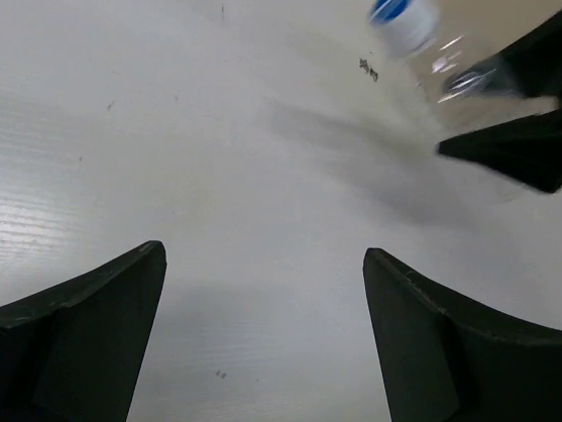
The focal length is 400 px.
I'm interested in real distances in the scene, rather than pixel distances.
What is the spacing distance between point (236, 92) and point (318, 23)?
0.429 feet

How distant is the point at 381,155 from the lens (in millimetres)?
419

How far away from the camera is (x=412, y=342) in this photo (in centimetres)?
9.5

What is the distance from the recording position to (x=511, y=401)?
5.7cm

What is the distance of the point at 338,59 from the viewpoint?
0.40m

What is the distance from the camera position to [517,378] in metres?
0.05

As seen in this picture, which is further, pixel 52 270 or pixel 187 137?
pixel 187 137

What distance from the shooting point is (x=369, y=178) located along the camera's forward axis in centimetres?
40.6

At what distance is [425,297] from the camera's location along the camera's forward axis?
93mm

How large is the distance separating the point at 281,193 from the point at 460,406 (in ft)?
0.92

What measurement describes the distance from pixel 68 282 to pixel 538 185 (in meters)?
0.28

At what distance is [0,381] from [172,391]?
0.23 m

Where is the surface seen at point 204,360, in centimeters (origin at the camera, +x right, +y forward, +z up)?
(-5.6, 29.0, -11.0)

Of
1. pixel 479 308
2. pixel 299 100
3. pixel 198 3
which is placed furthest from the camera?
pixel 299 100

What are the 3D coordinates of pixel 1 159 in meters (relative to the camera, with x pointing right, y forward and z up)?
(-0.170, 0.237, 0.032)

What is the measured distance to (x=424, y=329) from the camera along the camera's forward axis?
0.09 metres

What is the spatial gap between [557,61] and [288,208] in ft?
0.71

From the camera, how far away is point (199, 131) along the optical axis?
1.018ft

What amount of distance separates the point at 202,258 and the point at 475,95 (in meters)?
0.24

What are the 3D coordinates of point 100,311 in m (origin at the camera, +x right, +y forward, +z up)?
(-0.045, 0.098, -0.025)

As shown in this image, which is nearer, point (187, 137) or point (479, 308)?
point (479, 308)

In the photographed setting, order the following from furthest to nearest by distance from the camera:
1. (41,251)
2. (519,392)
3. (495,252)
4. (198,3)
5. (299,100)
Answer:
1. (495,252)
2. (299,100)
3. (198,3)
4. (41,251)
5. (519,392)

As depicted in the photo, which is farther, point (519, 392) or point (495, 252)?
point (495, 252)
